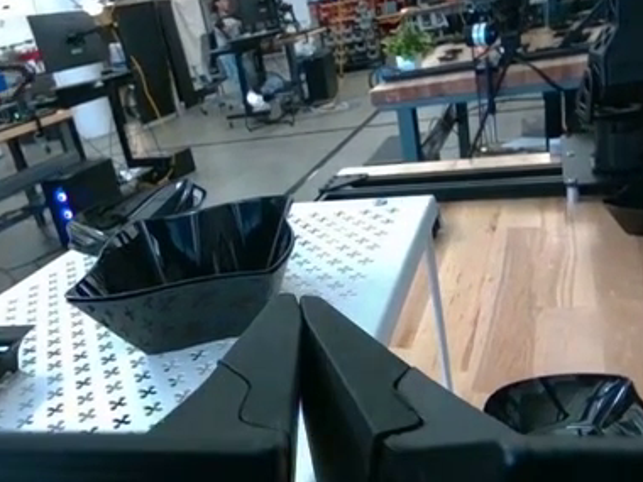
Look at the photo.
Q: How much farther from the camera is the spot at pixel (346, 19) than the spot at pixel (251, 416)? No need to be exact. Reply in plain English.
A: It's 5212 mm deeper.
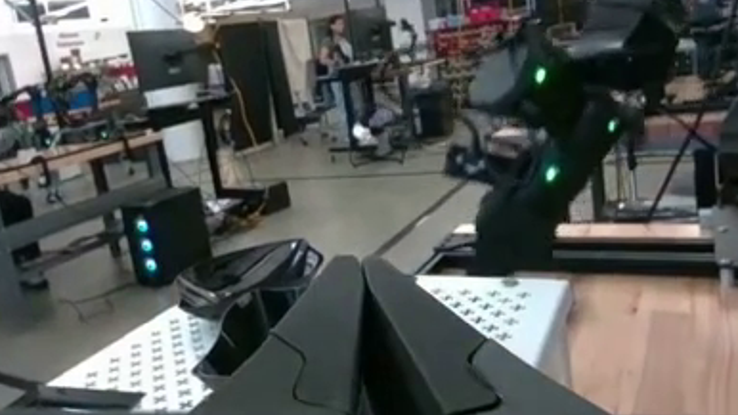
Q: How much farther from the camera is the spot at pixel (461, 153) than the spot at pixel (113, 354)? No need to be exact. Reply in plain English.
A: It's 213 mm deeper.
